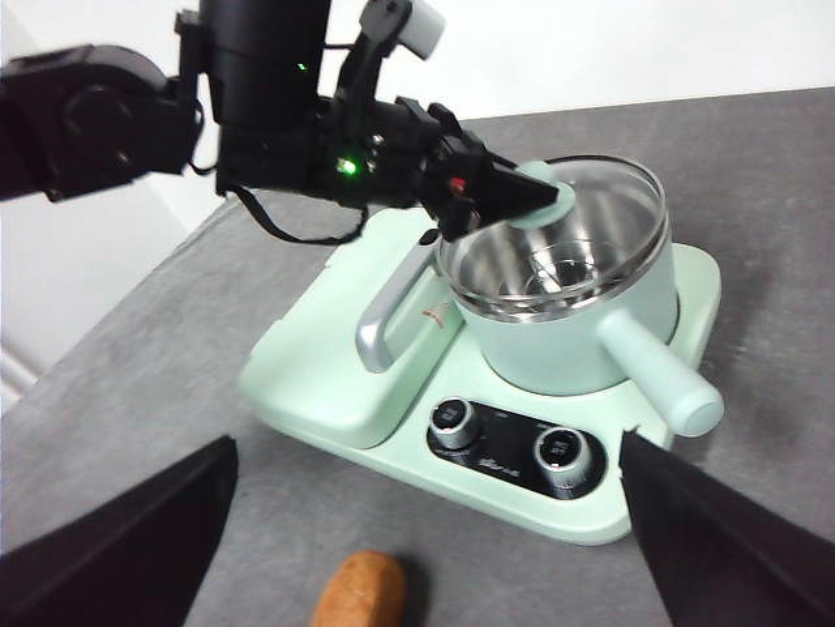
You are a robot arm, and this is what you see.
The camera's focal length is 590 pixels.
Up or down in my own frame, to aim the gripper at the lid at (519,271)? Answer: Down.
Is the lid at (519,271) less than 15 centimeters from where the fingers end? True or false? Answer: False.
